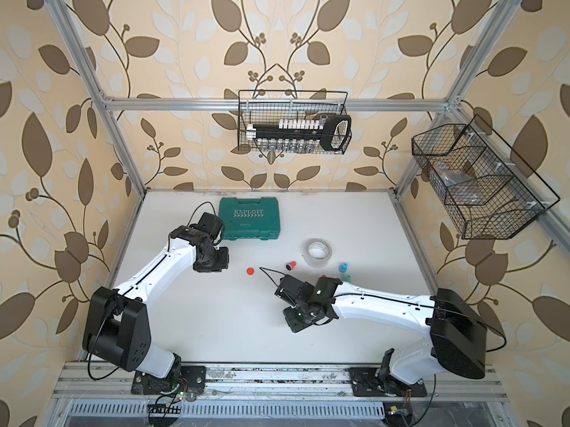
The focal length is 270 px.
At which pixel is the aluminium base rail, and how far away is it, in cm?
(359, 389), 74.2 cm
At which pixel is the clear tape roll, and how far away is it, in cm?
(318, 253), 101.6 cm
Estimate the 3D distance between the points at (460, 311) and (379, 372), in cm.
32.8
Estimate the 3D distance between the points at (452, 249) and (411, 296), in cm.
61.3
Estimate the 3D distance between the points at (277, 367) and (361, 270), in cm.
44.0
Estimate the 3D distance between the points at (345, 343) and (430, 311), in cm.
42.8
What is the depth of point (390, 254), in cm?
101.8
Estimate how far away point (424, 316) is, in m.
0.449
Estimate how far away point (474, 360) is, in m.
0.423
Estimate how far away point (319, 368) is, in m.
0.786
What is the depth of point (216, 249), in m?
0.787
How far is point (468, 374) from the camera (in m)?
0.444
